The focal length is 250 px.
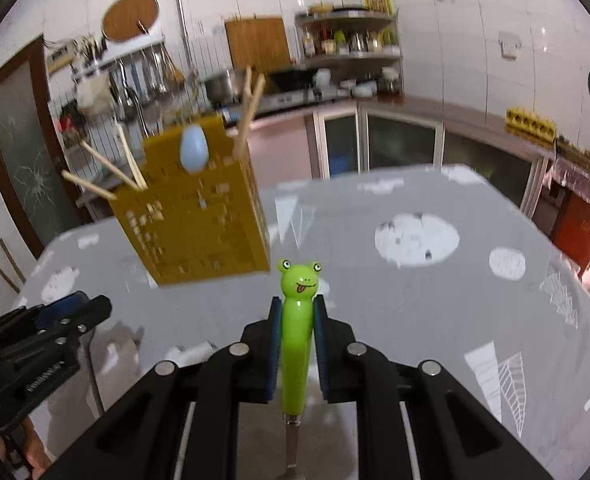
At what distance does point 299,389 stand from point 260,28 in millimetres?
1892

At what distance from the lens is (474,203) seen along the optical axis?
317mm

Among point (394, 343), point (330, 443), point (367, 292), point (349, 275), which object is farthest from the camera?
point (349, 275)

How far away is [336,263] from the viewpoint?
0.876 feet

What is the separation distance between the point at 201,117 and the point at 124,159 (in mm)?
516

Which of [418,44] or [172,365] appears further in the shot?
[418,44]

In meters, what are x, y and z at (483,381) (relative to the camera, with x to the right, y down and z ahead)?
(0.154, 0.116, 0.131)

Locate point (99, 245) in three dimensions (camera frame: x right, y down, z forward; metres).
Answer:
(-0.393, 0.011, 0.378)

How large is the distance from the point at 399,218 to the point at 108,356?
0.408 metres

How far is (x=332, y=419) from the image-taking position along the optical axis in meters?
0.143

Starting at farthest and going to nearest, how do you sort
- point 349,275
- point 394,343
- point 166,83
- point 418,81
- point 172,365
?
point 418,81 → point 166,83 → point 349,275 → point 394,343 → point 172,365

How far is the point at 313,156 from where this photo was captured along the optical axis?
4.423 feet

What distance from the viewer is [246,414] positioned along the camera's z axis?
0.500ft

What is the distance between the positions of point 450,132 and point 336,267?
3.515ft

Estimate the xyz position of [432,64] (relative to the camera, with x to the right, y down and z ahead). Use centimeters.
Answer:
(93.6, -119.7, 115.3)

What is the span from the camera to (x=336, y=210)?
0.344m

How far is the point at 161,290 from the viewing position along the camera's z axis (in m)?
0.271

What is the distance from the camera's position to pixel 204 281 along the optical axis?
0.909 ft

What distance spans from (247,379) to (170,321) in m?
0.211

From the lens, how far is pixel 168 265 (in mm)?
261

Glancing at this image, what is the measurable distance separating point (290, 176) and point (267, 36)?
1065 mm

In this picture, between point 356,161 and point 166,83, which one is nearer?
point 166,83
